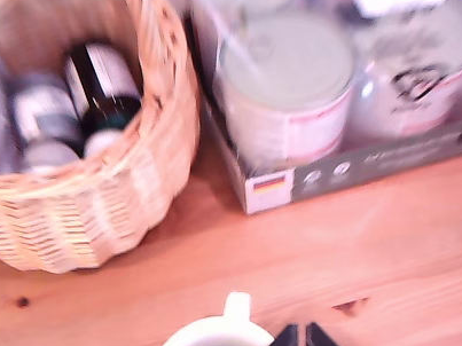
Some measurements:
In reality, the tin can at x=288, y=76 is nine centimetres wide.
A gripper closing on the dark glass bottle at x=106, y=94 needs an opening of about five centimetres.
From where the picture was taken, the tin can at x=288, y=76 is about thirty-six centimetres away.
